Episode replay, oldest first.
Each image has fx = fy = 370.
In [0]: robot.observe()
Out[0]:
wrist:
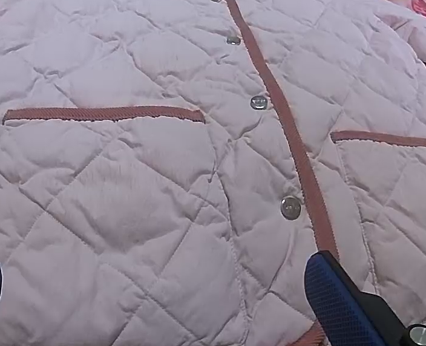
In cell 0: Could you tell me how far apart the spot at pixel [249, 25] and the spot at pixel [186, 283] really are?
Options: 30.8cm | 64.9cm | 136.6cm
30.8cm
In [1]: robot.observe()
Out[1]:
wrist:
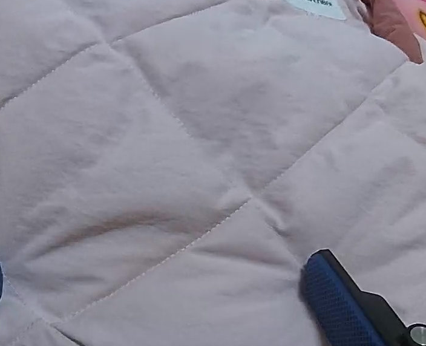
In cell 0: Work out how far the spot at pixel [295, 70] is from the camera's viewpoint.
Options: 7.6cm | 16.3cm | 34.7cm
34.7cm
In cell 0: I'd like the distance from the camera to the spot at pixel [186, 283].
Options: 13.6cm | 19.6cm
19.6cm
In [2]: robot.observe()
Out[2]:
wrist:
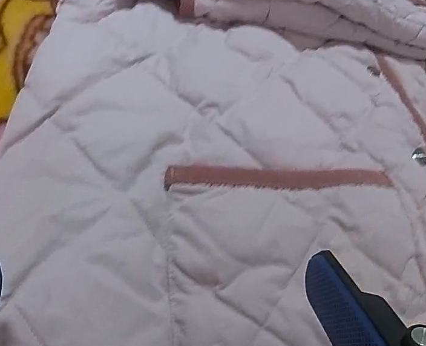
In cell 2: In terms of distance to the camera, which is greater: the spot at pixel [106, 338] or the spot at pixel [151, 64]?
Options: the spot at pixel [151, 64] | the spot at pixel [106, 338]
the spot at pixel [151, 64]
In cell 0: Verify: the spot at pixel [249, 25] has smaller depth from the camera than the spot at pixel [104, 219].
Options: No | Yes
No
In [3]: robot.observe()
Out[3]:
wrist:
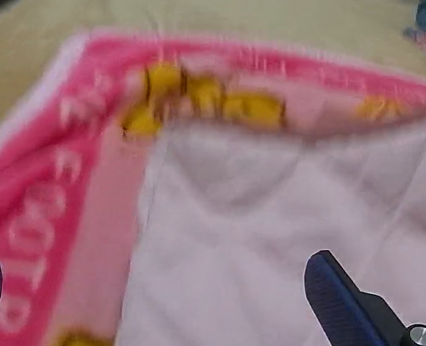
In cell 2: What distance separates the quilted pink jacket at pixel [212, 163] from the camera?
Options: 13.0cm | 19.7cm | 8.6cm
19.7cm
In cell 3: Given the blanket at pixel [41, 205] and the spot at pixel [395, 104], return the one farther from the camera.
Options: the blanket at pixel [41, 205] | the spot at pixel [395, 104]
the spot at pixel [395, 104]
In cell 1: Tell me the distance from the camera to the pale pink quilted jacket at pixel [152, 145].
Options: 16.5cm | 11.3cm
11.3cm
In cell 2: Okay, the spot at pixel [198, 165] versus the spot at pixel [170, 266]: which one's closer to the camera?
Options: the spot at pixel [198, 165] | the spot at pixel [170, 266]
the spot at pixel [170, 266]
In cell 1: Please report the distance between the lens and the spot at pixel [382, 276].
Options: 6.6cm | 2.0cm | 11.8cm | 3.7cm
11.8cm
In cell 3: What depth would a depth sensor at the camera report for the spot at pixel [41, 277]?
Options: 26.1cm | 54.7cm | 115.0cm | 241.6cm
26.1cm
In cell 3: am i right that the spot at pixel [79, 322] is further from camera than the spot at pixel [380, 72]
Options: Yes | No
No
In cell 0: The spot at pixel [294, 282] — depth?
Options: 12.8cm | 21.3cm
21.3cm
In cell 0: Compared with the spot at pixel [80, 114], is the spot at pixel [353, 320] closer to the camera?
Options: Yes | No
Yes
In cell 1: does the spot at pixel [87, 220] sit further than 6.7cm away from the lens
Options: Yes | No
Yes
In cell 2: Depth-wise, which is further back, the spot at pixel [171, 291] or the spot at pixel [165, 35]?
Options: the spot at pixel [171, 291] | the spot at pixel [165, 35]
the spot at pixel [165, 35]
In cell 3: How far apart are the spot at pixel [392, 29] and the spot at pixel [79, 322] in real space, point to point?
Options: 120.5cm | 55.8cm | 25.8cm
120.5cm
